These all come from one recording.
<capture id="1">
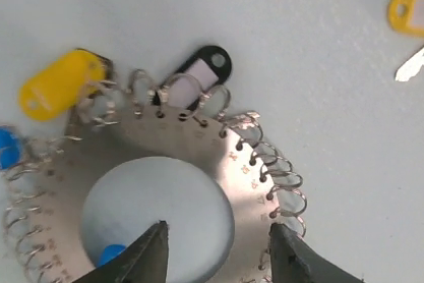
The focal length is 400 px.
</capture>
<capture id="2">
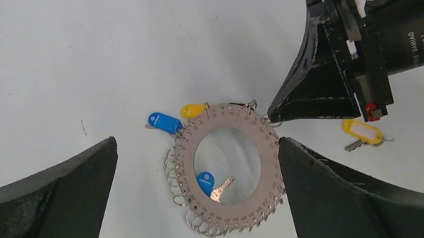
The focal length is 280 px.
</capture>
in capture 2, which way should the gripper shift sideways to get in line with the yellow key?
right

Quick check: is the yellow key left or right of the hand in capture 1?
left

